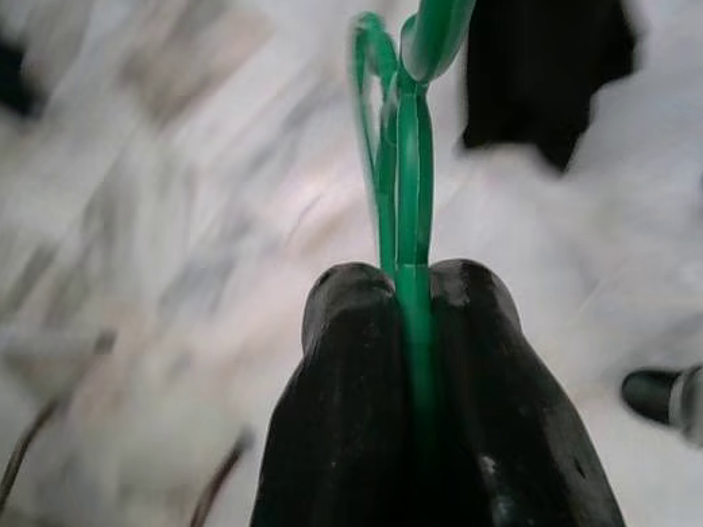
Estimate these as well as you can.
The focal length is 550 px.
### Can you tell if the spot at pixel x=105, y=262 is closer to the camera than the spot at pixel x=695, y=345? (Y/N)
N

### Depth-wise, how much farther is the spot at pixel x=321, y=90 than the spot at pixel x=620, y=423, in cm?
Approx. 25.8 centimetres

### What's the depth of the spot at pixel x=192, y=328 in this frame, in cm?
Approx. 98.8 centimetres

